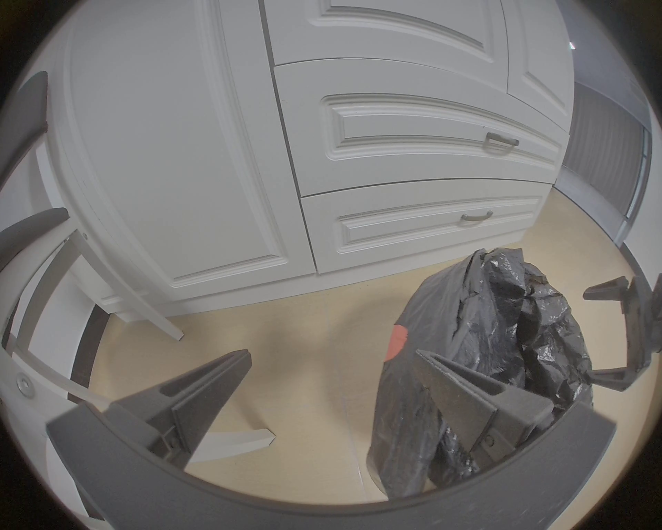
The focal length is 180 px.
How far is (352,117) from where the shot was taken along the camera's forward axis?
191 millimetres

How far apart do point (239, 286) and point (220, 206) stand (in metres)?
0.197

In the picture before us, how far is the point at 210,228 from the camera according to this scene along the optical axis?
0.267m

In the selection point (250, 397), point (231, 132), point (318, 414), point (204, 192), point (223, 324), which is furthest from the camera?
point (223, 324)

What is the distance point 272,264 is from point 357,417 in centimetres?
33.6

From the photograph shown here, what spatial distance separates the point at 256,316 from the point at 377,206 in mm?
378

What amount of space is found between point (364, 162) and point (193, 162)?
0.807 feet

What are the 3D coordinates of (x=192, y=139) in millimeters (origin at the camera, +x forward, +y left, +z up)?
(167, 181, 166)

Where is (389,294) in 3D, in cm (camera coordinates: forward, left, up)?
(42.9, -14.6, -7.2)

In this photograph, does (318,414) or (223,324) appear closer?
(318,414)

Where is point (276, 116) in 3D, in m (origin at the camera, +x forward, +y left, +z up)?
(0.176, 0.068, 0.185)

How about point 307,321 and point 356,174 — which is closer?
point 356,174

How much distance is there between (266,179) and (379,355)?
37.7 cm

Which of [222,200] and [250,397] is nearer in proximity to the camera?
[222,200]

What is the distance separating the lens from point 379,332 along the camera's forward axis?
37.0 cm

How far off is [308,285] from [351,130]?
1.086 ft

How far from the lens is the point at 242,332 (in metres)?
0.399

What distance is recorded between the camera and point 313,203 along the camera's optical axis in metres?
0.276

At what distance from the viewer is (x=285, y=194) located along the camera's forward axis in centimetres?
25.7

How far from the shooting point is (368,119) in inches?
7.67

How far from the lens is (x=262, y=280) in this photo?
1.241 feet

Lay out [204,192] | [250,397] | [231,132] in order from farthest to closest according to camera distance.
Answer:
[250,397]
[204,192]
[231,132]

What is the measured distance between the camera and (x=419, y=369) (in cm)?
8.1
